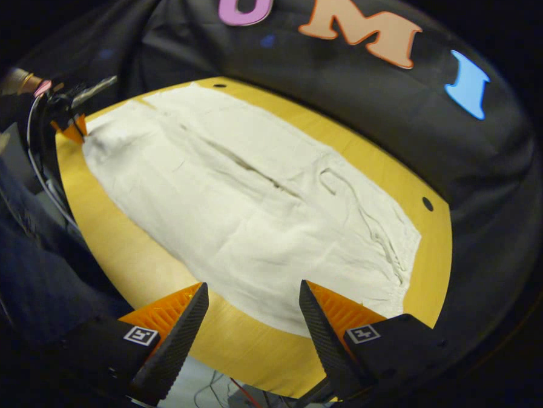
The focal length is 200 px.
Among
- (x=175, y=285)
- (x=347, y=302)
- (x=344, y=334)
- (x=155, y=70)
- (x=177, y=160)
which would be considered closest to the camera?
(x=344, y=334)

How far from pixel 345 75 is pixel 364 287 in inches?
23.68

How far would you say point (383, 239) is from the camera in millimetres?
301

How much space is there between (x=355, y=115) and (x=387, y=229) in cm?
42.3

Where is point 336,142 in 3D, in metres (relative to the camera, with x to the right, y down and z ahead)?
(0.185, -0.193, 0.497)

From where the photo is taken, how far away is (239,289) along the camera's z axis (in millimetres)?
212

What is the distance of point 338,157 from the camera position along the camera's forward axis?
42.8 centimetres

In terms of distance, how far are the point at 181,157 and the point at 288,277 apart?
11.20 inches

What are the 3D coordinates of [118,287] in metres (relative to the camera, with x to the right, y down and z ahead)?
(-0.188, 0.120, 0.167)

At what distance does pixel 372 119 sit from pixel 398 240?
16.59 inches

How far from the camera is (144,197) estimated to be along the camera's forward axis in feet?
0.82

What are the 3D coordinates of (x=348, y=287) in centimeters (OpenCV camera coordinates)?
(11.2, 13.0, 23.7)

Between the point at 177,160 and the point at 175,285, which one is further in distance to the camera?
the point at 177,160

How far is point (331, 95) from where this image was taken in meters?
0.51

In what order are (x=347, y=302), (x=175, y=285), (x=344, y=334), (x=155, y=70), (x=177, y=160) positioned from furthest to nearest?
(x=155, y=70) > (x=177, y=160) > (x=175, y=285) > (x=347, y=302) > (x=344, y=334)

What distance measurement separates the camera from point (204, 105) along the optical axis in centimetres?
46.7

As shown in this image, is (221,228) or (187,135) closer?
(221,228)

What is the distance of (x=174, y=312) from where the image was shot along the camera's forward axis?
9.2 centimetres

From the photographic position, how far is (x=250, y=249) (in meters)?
0.25

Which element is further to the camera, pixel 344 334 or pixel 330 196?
pixel 330 196

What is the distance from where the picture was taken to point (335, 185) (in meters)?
0.36

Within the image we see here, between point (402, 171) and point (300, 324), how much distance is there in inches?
22.07

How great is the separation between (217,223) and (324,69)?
1.914 ft
